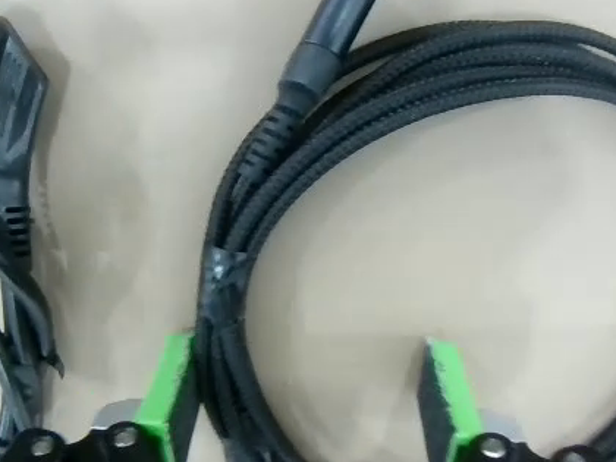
i need the depth for the surface at (335, 247)

134 mm

From where the camera stands, is the surface at (175, 283) or the surface at (341, 461) closer?

the surface at (175, 283)

Let me know the depth of the surface at (335, 248).

134 mm

the camera and the surface at (121, 383) more than 300 mm apart?

no

distance the surface at (341, 461) and the surface at (260, 368)

43 mm

what is distance of the surface at (182, 194) to the camera

129 mm

Find the depth of the surface at (260, 368).

146 mm

